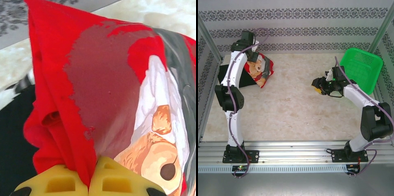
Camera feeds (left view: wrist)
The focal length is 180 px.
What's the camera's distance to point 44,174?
about 7.1 centimetres
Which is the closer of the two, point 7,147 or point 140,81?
point 140,81
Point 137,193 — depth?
about 6.1 centimetres
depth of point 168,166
about 14.6 centimetres
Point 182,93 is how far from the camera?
about 17.9 centimetres
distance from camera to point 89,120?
about 7.6 centimetres
